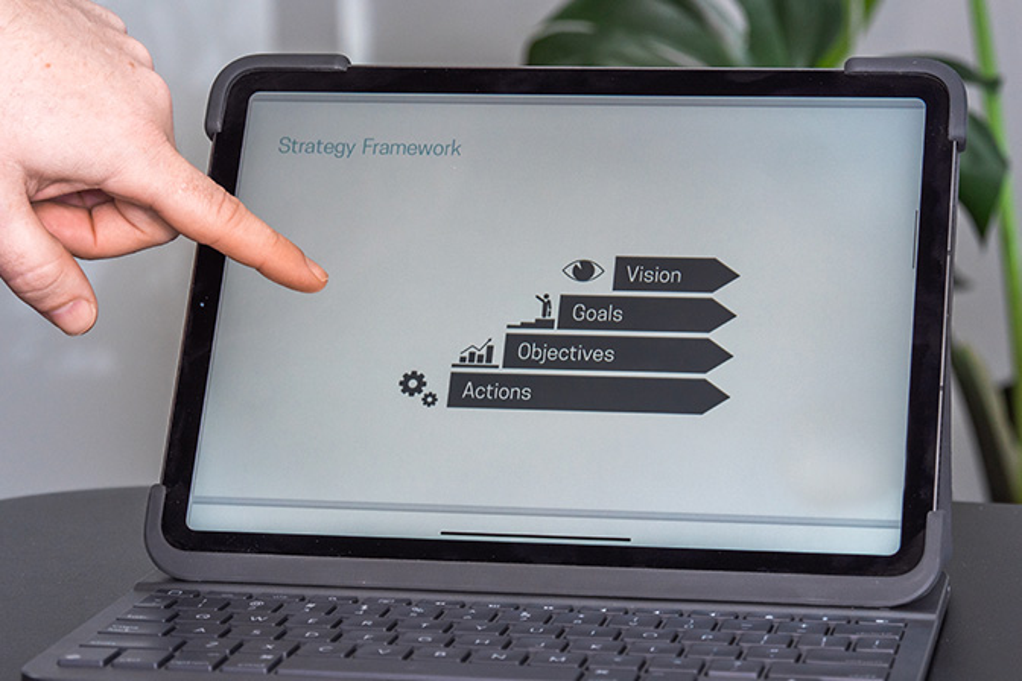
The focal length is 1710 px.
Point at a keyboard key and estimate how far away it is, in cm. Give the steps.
Pixel: (134, 642)
Opposite edges: (82, 643), (183, 643)
Size in the image = 183 - 82 = 101 px
Real size: about 2.9 cm
Depth = focal length * real size / size in the image = 1710 * 2.9 / 101 = 49.1 cm
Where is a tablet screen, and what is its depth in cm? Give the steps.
Pixel: (571, 323)
Opposite edges: (212, 347), (911, 304)
Size in the image = sqrt((911 - 212)^2 + (347 - 304)^2) = 700 px
Real size: about 23.1 cm
Depth = focal length * real size / size in the image = 1710 * 23.1 / 700 = 56.4 cm
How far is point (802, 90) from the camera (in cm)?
56.9
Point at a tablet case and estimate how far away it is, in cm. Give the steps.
Pixel: (577, 572)
Opposite edges: (151, 493), (948, 462)
Size in the image = sqrt((948 - 151)^2 + (493 - 462)^2) = 798 px
Real size: about 24.9 cm
Depth = focal length * real size / size in the image = 1710 * 24.9 / 798 = 53.4 cm
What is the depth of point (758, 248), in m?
0.56
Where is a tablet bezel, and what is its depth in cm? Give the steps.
Pixel: (593, 85)
Opposite edges: (186, 353), (946, 286)
Size in the image = sqrt((946 - 186)^2 + (353 - 286)^2) = 763 px
Real size: about 24.8 cm
Depth = focal length * real size / size in the image = 1710 * 24.8 / 763 = 55.6 cm
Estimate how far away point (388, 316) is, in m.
0.58
